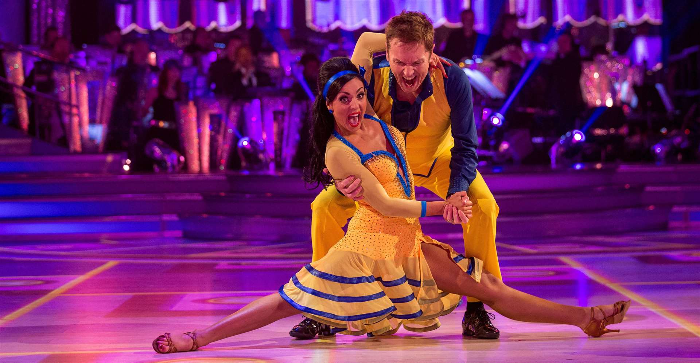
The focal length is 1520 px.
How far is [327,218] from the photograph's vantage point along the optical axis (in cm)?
576

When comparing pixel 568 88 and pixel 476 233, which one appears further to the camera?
pixel 568 88

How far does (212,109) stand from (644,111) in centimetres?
482

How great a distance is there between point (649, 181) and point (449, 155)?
7690 millimetres

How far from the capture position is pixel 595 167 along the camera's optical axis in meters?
12.7

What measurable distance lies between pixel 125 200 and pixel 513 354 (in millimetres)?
7732

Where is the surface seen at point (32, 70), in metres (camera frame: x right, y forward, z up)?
(-3.40, 16.30, 1.19)

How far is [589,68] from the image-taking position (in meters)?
16.5

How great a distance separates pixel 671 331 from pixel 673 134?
10978 millimetres

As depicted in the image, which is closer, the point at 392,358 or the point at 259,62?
the point at 392,358

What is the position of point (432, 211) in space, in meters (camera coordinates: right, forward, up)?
(0.28, 5.11, -0.10)

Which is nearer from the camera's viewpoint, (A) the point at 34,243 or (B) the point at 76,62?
(A) the point at 34,243

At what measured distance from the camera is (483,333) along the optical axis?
5.48 metres

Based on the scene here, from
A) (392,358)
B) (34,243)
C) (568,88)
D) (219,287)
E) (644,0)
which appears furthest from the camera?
(644,0)

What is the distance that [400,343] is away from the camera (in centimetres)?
537

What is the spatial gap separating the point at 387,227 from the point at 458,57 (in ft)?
37.6

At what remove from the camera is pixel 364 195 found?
16.9 ft

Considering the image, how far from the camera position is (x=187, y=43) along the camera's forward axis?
67.9ft

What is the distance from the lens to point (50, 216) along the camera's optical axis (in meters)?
12.1

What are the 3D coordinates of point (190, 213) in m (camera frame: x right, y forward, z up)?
(-1.28, 12.26, -0.25)

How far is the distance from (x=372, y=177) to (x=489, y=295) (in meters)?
0.63

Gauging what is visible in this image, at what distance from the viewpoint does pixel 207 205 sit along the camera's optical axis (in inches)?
485

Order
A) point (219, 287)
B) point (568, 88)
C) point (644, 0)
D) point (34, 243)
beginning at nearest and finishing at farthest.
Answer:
point (219, 287) < point (34, 243) < point (568, 88) < point (644, 0)
